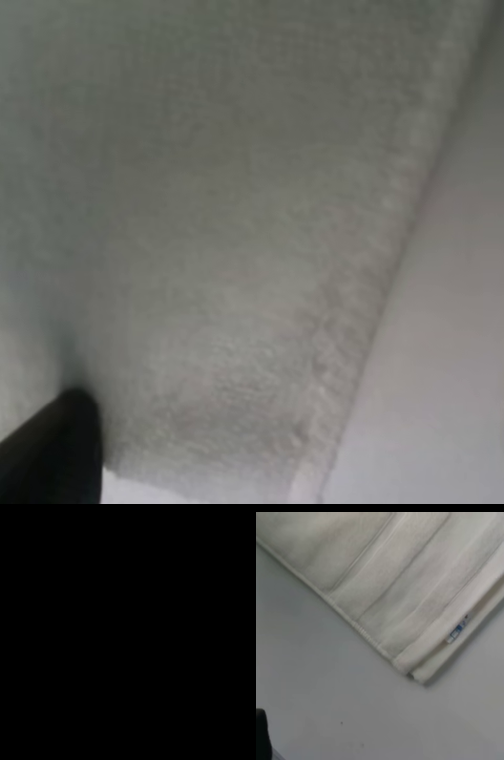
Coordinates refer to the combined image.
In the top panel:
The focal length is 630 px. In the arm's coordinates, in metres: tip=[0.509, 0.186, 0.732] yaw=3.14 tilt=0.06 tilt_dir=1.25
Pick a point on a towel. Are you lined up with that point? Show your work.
Towel: at (205, 242)
Where the gripper would land: (300, 410)
Gap right in the image ≈ -0.016 m
Gap up in the image ≈ 0.036 m
Image right, in the arm's axes = (cos(yaw), sin(yaw)) = (cos(3.14), sin(3.14)) = (-1.000, 0.002)
Image up, in the arm's axes = (-sin(yaw), cos(yaw)) = (-0.002, -1.000)
Move = gap right × image right + gap up × image up = -0.016 × (-1.000, 0.002) + 0.036 × (-0.002, -1.000) = (0.016, -0.036) m
Target = tip + move = (0.509, 0.186) + (0.016, -0.036) = (0.525, 0.150) m
Distance to move = √(0.016² + (-0.036)²) = 0.039 m
Lined up (within 0.02 m)? 0.039 ≥ 0.02, so no
